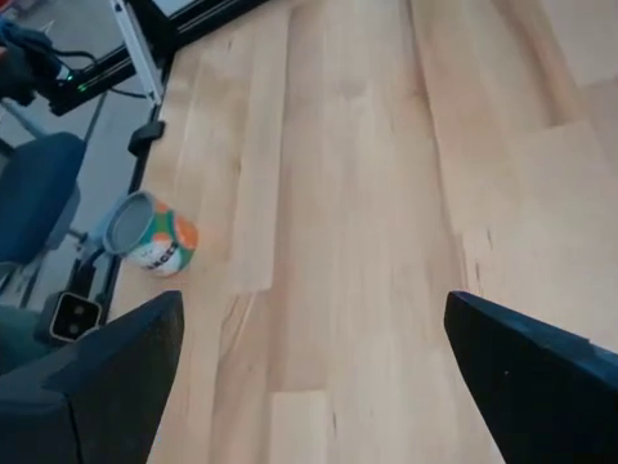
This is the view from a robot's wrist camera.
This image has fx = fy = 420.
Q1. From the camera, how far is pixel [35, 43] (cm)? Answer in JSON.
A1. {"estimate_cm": 65.3}

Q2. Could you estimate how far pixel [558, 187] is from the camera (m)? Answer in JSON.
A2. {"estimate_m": 0.267}

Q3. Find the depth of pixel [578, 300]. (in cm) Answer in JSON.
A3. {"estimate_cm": 23.4}

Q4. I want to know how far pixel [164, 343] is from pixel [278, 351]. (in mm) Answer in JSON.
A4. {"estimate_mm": 220}

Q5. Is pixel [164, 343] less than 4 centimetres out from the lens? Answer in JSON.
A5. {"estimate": false}

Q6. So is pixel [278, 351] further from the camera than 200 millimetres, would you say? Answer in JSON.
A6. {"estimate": true}

